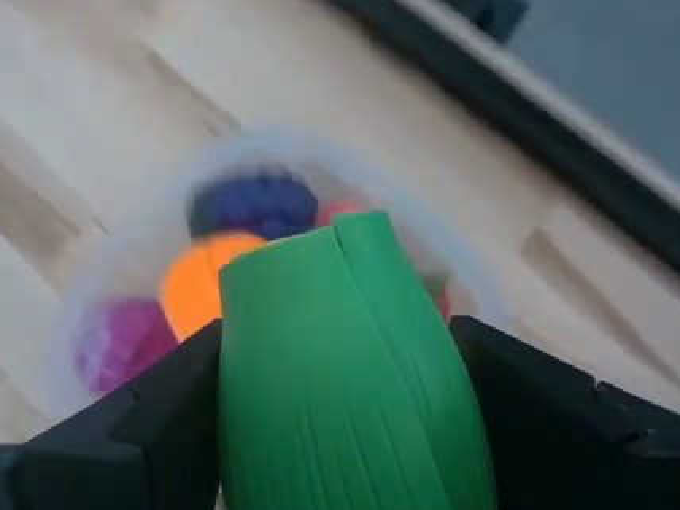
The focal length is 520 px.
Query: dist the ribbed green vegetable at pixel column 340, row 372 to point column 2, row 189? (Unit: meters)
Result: approx. 0.266 m
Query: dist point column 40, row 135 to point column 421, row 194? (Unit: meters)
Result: approx. 0.213 m
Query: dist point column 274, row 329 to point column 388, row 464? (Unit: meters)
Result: approx. 0.026 m
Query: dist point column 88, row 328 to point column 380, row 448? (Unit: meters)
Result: approx. 0.168 m
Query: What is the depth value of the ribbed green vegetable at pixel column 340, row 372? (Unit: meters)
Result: approx. 0.075 m
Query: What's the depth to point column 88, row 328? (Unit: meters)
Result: approx. 0.200 m
